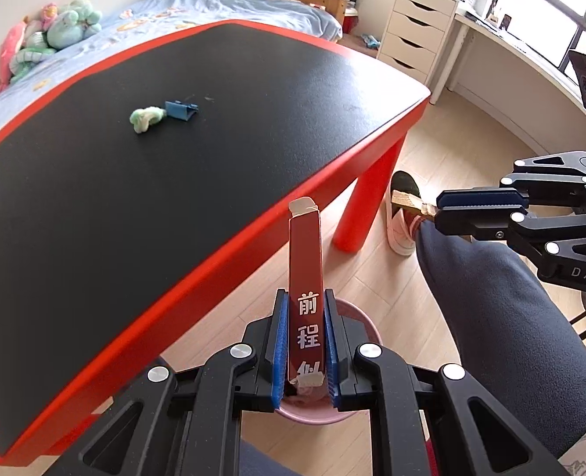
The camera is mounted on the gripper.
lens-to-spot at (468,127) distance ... 125 cm
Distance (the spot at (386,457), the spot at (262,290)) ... 63 cm
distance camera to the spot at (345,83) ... 30 cm
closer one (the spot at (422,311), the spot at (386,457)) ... the spot at (386,457)
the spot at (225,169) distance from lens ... 20 cm
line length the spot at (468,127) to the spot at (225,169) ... 162 cm
